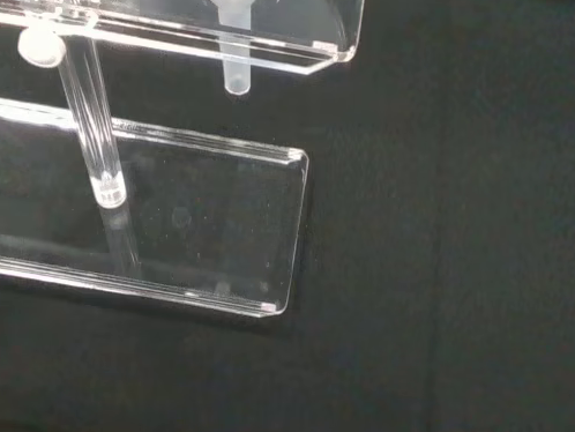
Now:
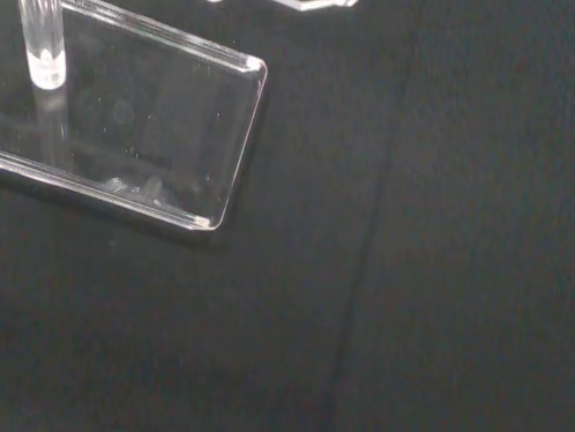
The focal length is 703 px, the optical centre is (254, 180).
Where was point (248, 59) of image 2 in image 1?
[289, 151]
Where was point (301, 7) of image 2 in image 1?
[307, 71]
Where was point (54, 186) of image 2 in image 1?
[128, 295]
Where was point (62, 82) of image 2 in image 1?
[124, 199]
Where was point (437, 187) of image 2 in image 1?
[495, 242]
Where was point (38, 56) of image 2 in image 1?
[99, 178]
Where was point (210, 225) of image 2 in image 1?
[277, 310]
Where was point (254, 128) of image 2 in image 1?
[305, 213]
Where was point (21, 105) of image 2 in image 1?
[90, 226]
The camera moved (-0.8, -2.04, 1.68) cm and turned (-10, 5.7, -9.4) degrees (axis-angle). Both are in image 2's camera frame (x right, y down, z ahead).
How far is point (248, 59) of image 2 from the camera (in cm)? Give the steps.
In image 1: (289, 151)
Lens distortion: small
With the camera's turn undone = (289, 151) rotated by (10, -5.7, 9.4) degrees = (234, 27)
Disparity in y = 27 - 59 = -32 px
Pixels from centre = 27 - 180 = -153 px
Depth = (focal length * move down - pixels from centre * move ahead) / disparity = (703 * (-2.04) - (-153) * 1.68) / (-32) = (-1434.12 - (-257.04)) / (-32) = -1177.08 / (-32) = 36.8 cm
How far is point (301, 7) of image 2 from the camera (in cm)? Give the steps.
In image 1: (307, 71)
Lens distortion: small
With the camera's turn undone = (307, 71) rotated by (10, -5.7, 9.4) degrees = (266, -53)
Disparity in y = -53 - 7 = -60 px
Pixels from centre = -53 - 180 = -233 px
Depth = (focal length * move down - pixels from centre * move ahead) / disparity = (703 * (-2.04) - (-233) * 1.68) / (-60) = (-1434.12 - (-391.44)) / (-60) = -1042.68 / (-60) = 17.4 cm
